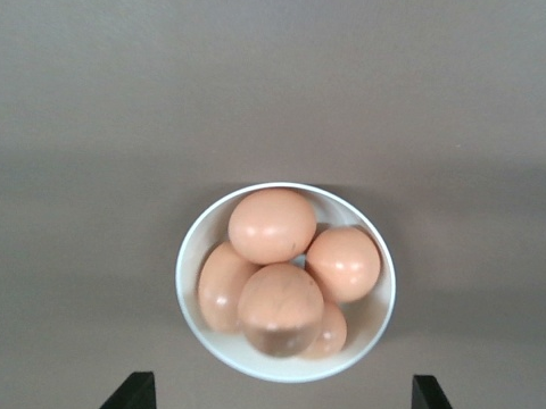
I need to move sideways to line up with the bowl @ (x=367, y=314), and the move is four centimetres right.
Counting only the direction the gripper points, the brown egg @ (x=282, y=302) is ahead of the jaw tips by five centimetres.
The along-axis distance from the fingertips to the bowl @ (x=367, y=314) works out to ten centimetres.
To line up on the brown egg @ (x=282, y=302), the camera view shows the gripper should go up.
